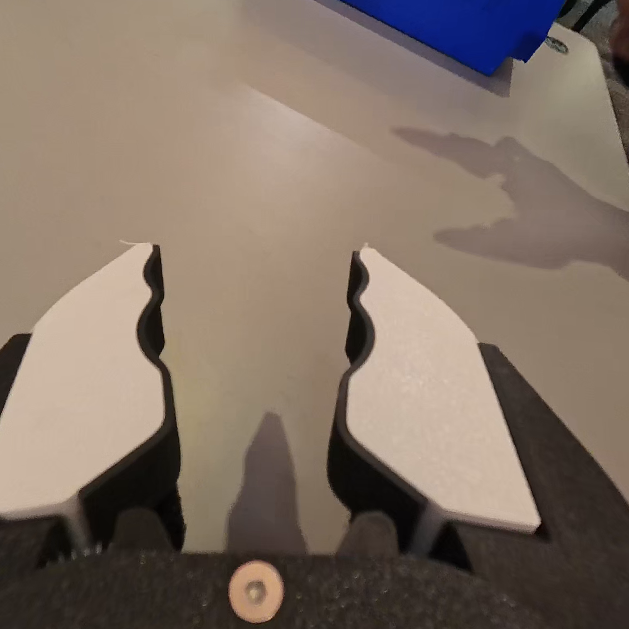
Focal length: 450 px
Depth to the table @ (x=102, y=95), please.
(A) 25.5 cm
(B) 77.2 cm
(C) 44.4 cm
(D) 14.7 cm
(A) 25.5 cm
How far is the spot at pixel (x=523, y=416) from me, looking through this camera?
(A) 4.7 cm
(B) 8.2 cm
(B) 8.2 cm
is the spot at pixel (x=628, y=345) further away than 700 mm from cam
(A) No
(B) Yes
(A) No
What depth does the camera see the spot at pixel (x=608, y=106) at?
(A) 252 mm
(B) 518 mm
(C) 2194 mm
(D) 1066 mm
(B) 518 mm
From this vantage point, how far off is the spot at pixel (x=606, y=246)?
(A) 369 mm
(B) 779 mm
(A) 369 mm
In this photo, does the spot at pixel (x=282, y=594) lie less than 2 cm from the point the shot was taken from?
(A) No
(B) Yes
(A) No
